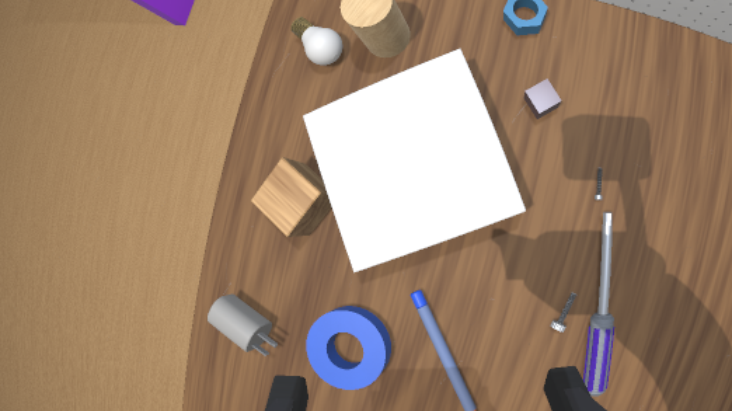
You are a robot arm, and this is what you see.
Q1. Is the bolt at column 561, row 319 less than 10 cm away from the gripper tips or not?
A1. No.

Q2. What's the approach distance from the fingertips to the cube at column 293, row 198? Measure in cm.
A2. Approx. 22.8 cm.

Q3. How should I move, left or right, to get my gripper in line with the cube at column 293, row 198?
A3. Left.

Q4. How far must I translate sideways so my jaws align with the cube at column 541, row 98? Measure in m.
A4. Right by 0.106 m.

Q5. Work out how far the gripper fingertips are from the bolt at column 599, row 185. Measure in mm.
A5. Approx. 264 mm.

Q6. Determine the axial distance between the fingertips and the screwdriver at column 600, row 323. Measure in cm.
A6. Approx. 16.0 cm.

